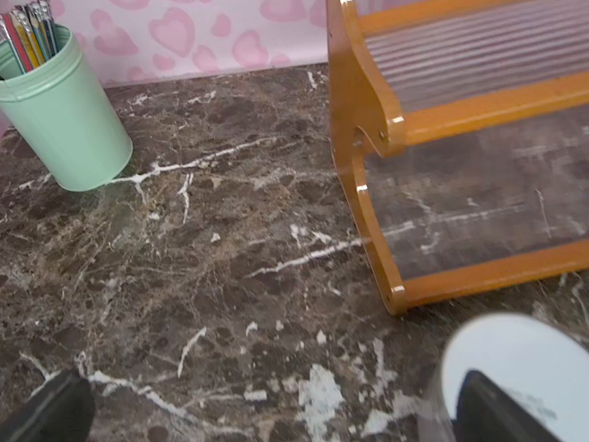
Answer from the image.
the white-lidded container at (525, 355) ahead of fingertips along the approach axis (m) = 0.08
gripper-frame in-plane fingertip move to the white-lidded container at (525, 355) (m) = right: 0.14, then down: 0.08
